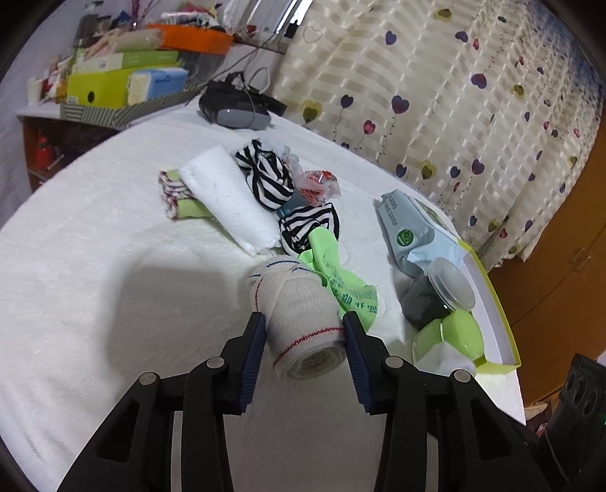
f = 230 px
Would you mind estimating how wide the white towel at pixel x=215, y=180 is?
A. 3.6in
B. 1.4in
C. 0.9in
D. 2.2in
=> B
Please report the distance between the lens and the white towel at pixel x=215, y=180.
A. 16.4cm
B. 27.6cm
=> A
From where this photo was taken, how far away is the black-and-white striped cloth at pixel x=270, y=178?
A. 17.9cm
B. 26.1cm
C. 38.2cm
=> A
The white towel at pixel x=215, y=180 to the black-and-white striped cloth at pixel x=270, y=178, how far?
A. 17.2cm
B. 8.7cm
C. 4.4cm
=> C
